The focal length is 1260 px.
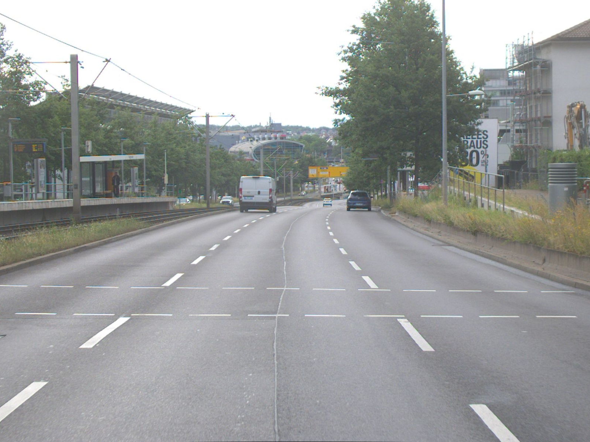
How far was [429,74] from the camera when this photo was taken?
70277mm

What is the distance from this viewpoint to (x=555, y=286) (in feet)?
67.0

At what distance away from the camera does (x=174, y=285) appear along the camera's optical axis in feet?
65.2

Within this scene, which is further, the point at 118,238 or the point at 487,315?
the point at 118,238

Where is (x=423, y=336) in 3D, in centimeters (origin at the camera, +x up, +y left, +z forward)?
(-120, -135, 1327)

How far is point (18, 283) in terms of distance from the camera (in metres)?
19.9

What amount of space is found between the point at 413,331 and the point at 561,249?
1155 cm

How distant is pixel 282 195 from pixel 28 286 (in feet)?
187

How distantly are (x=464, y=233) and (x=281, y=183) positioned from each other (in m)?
37.8

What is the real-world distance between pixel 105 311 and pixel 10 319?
1440mm

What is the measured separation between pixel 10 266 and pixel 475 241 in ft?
50.5

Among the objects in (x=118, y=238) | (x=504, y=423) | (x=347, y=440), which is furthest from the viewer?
(x=118, y=238)

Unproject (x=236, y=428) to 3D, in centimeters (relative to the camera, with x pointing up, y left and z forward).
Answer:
(-133, 38, 818)

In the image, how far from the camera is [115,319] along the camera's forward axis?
1477cm

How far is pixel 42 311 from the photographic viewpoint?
15782 millimetres

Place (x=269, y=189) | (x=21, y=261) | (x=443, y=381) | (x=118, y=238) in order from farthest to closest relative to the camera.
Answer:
(x=269, y=189) → (x=118, y=238) → (x=21, y=261) → (x=443, y=381)

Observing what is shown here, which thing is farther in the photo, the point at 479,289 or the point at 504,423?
the point at 479,289

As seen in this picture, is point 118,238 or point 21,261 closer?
point 21,261

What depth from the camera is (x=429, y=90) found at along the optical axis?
68942mm

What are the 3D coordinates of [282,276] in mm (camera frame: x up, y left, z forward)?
(-962, 213, 21921)

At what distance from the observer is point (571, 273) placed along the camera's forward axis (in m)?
21.8

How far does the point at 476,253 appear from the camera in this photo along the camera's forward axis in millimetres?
30539

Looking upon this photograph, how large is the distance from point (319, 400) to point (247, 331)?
4.50m
